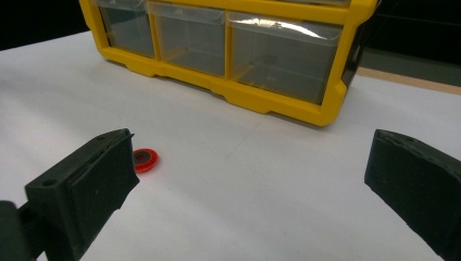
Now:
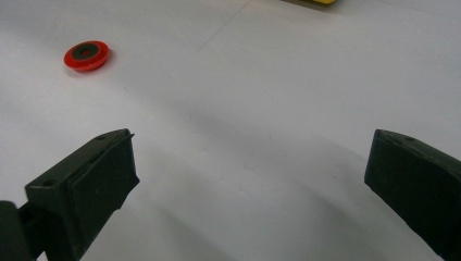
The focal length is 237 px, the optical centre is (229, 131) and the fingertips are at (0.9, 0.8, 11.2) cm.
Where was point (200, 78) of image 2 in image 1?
[227, 182]
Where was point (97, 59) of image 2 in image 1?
[149, 164]
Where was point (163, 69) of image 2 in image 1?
[199, 173]
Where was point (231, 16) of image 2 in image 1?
[248, 132]
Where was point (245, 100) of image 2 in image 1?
[262, 200]
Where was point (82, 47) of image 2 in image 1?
[138, 153]
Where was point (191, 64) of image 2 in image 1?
[220, 170]
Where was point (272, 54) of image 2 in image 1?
[281, 164]
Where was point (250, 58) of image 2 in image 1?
[265, 166]
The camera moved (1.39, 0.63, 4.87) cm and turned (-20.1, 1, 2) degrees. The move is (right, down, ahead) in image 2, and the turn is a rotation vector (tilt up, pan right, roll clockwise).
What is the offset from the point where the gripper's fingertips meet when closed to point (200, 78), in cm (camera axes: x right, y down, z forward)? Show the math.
Same point in image 1: (227, 182)
Lens distortion: small
Without the rotation = (227, 182) rotated by (20.1, -1, -2) degrees = (223, 98)
Parallax in x = 223 - 200 = 23 px
Pixels from centre = 223 - 229 = -6 px
Depth = (focal length * move right - pixels from centre * move ahead) / parallax = (237 * 1.39 - (-6) * 4.87) / 23 = (329.43 - (-29.22)) / 23 = 358.65 / 23 = 15.6 cm
Right of the camera = (x - centre x) * depth / focal length = (200 - 229) * 15.6 / 237 = -1.9 cm
Down from the camera = (y - centre y) * depth / focal length = (78 - 131) * 15.6 / 237 = -3.5 cm
From the fingertips = (right, down, depth) - fingertips = (-1.9, -3.5, 15.6) - (0.9, 0.8, 11.2) = (-2.8, -4.3, 4.4) cm
Is that point where the fingertips would close? no
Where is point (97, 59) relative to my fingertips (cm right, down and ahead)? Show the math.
Same point in image 1: (149, 164)
Lens distortion: small
Without the rotation = (149, 164) rotated by (20.1, -1, -2) degrees = (143, 83)
Parallax in x = 143 - 97 = 46 px
Pixels from centre = 143 - 229 = -86 px
Depth = (focal length * move right - pixels from centre * move ahead) / parallax = (237 * 1.39 - (-86) * 4.87) / 46 = (329.43 - (-418.82)) / 46 = 748.25 / 46 = 16.3 cm
Right of the camera = (x - centre x) * depth / focal length = (97 - 229) * 16.3 / 237 = -9.1 cm
Down from the camera = (y - centre y) * depth / focal length = (59 - 131) * 16.3 / 237 = -5.0 cm
From the fingertips = (right, down, depth) - fingertips = (-9.1, -5.0, 16.3) - (0.9, 0.8, 11.2) = (-10.0, -5.8, 5.1) cm
Is that point where the fingertips would close? no
